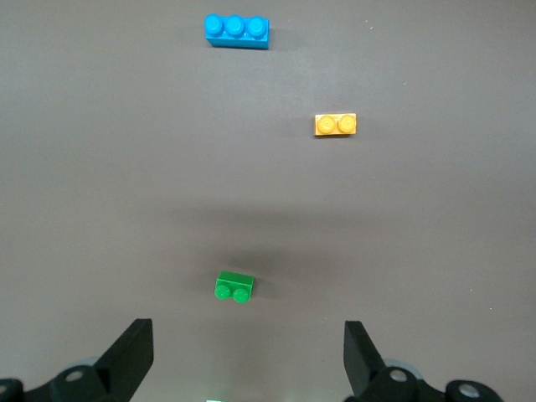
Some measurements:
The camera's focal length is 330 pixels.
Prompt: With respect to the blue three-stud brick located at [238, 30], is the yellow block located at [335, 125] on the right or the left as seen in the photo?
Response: right

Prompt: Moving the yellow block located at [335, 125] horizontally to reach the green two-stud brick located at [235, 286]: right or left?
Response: left

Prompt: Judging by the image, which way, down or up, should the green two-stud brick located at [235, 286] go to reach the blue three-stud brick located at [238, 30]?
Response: up

